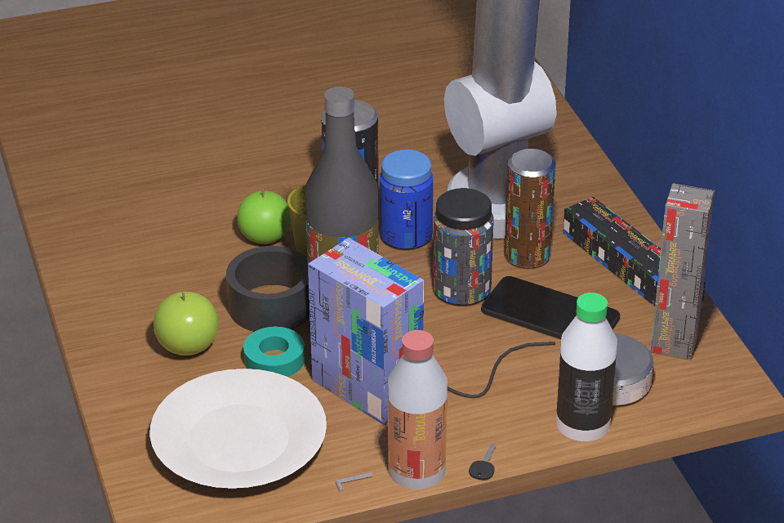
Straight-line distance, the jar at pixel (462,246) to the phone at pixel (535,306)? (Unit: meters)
0.11

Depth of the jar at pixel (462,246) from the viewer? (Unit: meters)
2.12

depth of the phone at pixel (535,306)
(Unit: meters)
2.16

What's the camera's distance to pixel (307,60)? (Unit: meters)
2.58

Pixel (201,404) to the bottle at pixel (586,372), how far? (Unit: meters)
0.40

